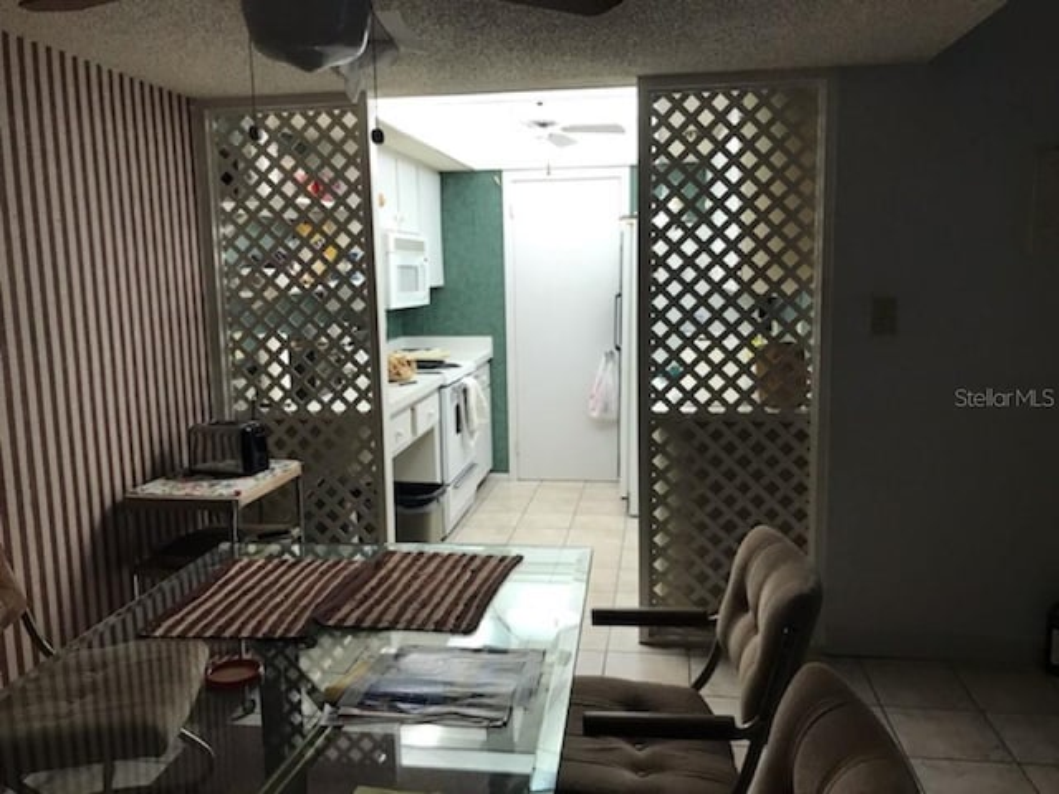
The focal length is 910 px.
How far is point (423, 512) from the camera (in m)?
4.45
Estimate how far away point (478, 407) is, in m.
5.43
